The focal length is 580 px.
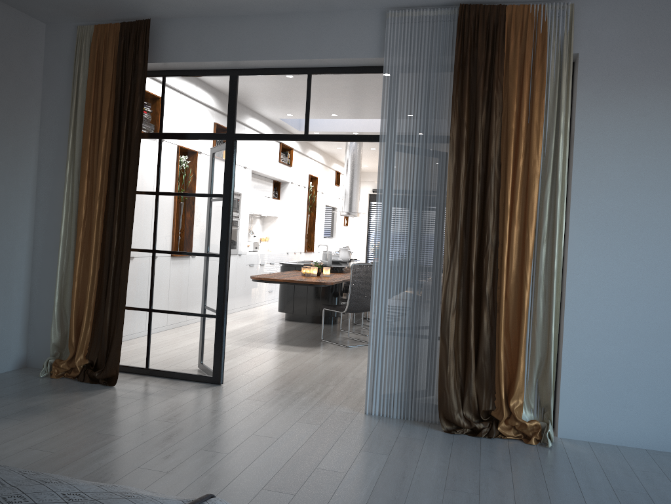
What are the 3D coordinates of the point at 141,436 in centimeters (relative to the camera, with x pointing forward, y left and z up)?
(363, 121, -125)

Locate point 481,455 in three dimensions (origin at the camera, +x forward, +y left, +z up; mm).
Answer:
(3646, -915, -1368)

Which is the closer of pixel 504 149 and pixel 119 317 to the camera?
pixel 504 149

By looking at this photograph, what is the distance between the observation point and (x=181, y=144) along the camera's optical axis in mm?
5099

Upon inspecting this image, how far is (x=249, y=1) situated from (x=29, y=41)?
2095mm

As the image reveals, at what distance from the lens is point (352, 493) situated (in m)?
2.99

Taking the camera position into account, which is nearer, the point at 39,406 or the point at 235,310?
the point at 39,406

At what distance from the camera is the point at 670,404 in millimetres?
3903

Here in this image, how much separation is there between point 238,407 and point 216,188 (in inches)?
72.8

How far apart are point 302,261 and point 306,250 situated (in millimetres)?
3843

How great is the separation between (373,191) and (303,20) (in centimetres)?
1287

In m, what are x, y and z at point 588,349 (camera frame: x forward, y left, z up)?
(4.04, -1.76, -0.78)

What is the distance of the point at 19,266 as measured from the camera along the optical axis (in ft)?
16.7

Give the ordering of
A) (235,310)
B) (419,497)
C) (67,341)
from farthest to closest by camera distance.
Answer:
(235,310)
(67,341)
(419,497)

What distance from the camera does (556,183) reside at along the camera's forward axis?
4005 millimetres

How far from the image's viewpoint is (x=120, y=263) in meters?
4.86

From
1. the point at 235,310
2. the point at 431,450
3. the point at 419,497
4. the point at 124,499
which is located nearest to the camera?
the point at 124,499

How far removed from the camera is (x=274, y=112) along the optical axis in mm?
4890

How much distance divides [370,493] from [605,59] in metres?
3.24

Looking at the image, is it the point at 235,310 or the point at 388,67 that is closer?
the point at 388,67

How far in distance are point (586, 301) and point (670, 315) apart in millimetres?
526

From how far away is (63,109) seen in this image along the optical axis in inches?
203

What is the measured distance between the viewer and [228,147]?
4976 millimetres
